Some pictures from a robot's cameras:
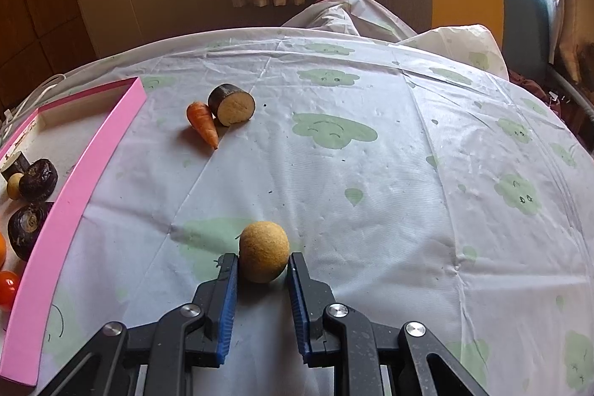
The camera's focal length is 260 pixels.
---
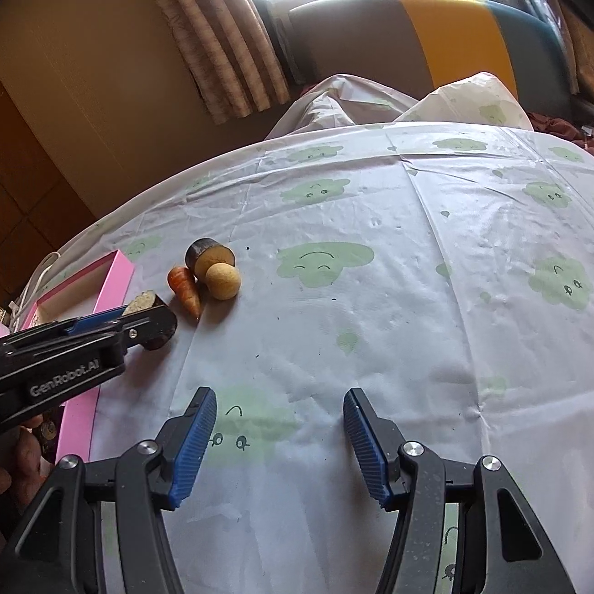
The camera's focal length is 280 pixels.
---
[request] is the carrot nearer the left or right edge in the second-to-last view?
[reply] Left.
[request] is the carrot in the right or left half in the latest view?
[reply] Left.
